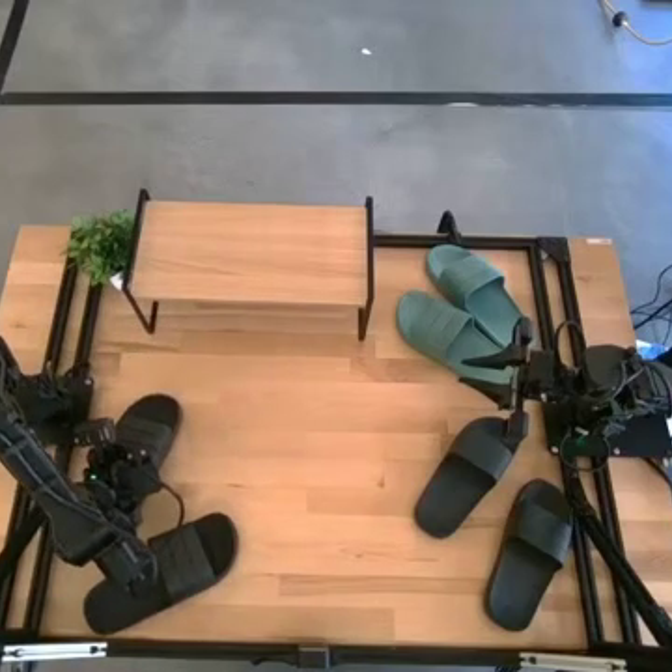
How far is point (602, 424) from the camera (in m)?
0.911
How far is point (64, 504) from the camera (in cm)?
70.0
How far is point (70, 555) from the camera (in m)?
0.708
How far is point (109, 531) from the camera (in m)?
0.722
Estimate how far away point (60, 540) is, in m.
0.702
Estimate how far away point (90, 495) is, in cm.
73.8
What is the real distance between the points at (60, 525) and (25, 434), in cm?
12.2
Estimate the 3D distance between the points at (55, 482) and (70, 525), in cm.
5.8
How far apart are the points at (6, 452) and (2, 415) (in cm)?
4.4
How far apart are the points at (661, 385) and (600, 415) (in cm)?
9.9
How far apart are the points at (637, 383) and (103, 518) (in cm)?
74.2
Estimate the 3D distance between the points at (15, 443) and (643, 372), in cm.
82.7
